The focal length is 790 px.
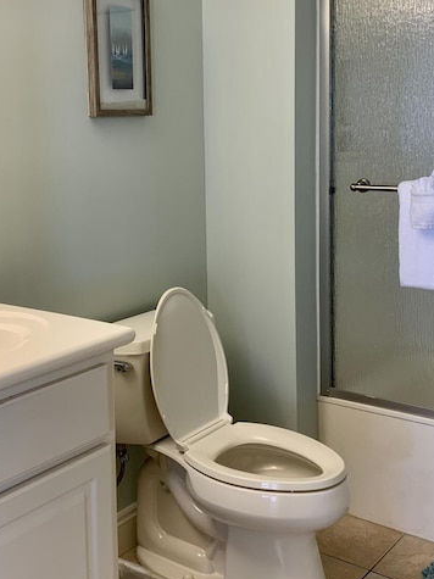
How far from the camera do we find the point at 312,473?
2.21 meters

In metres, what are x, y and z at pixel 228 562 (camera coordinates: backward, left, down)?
(-2.20, -0.03, 0.73)

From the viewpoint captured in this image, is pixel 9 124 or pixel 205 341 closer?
pixel 9 124

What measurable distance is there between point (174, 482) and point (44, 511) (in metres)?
0.81

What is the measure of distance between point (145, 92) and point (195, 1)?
1.41 feet

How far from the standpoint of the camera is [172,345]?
223 cm

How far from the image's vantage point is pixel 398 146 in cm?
258

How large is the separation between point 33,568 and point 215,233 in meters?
1.45

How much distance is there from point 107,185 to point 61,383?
0.94 m

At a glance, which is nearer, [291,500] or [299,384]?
[291,500]

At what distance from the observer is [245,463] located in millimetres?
2327

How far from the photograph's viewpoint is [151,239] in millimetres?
2504

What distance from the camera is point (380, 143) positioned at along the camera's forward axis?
8.54 feet

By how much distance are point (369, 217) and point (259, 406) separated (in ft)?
2.42

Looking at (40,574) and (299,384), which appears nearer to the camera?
(40,574)

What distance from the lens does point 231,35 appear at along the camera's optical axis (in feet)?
8.36

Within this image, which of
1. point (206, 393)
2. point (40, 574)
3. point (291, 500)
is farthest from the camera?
point (206, 393)

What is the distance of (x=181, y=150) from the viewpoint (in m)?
2.58

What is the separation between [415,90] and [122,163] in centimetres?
98

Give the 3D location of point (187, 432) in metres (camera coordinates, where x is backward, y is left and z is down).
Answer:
(-2.25, 0.08, 0.40)

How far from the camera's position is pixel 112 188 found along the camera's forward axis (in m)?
2.33

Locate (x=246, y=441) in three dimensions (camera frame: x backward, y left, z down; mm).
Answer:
(-2293, -83, 429)

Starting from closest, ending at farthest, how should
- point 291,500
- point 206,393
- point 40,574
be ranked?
point 40,574, point 291,500, point 206,393
